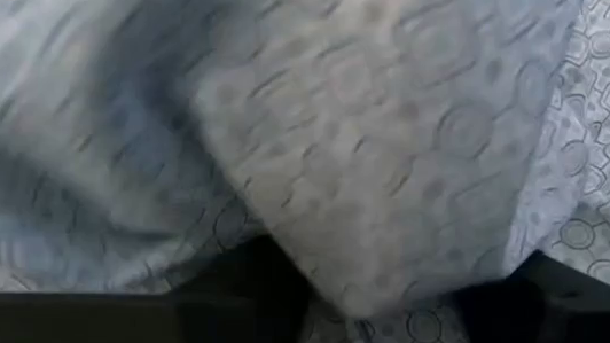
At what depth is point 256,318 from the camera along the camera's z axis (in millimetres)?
62

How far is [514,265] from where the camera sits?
66 millimetres

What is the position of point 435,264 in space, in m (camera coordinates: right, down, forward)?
(0.024, 0.017, 0.068)

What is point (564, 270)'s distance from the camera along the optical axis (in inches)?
2.52

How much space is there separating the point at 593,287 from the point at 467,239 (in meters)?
0.021

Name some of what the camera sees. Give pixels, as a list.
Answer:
- light patterned cloth (396, 147)

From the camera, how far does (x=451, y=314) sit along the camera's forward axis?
8.7 cm

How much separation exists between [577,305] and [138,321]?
58mm

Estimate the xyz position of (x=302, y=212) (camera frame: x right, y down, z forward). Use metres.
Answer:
(0.000, 0.007, 0.067)

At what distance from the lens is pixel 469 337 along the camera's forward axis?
0.274 ft

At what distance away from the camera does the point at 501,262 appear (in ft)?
0.221

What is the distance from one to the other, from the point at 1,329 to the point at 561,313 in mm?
68

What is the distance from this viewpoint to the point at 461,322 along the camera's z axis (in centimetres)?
8.7

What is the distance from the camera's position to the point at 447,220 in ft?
0.214
